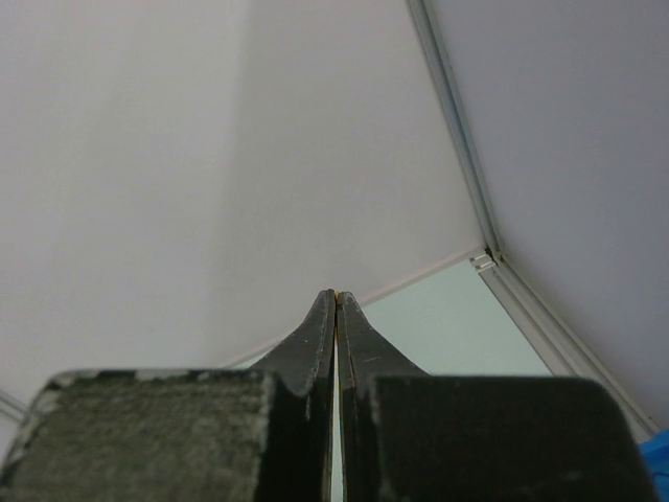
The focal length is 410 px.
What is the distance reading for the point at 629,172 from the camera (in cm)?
37.5

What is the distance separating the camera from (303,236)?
2.783 feet

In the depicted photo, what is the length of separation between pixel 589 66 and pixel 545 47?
65 mm

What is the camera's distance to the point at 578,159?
0.449m

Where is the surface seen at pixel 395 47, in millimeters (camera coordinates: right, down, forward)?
(94, -346, 681)

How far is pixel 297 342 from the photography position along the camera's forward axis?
96mm

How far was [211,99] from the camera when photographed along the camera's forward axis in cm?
68.2

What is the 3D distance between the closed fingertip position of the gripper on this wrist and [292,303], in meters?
0.799

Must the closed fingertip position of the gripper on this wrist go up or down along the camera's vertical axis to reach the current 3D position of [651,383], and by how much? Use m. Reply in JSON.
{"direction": "down", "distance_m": 0.148}

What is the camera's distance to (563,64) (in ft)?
1.304

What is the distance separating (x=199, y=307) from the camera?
35.62 inches

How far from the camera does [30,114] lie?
654 millimetres

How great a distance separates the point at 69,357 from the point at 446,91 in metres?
0.983

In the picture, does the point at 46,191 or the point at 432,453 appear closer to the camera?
the point at 432,453

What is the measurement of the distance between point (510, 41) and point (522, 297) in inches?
19.10

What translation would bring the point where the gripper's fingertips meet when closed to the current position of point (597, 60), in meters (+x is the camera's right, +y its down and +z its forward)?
(0.225, -0.185, 0.201)

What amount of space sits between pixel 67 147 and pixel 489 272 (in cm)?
83.2

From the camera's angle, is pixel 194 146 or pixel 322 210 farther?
pixel 322 210

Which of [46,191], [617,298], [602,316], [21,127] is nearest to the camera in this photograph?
[617,298]

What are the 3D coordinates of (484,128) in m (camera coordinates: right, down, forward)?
(0.240, -0.207, 0.671)

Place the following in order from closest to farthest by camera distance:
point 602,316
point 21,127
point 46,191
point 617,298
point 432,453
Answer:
1. point 432,453
2. point 617,298
3. point 602,316
4. point 21,127
5. point 46,191

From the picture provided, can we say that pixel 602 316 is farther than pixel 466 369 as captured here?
No

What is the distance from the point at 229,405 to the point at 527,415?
24 mm

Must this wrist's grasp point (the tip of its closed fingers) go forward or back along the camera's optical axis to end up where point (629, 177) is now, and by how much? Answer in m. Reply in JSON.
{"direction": "forward", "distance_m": 0.229}

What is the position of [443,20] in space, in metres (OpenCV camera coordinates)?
(0.161, -0.359, 0.624)

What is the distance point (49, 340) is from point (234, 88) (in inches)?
27.28

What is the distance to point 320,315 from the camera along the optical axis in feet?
0.381
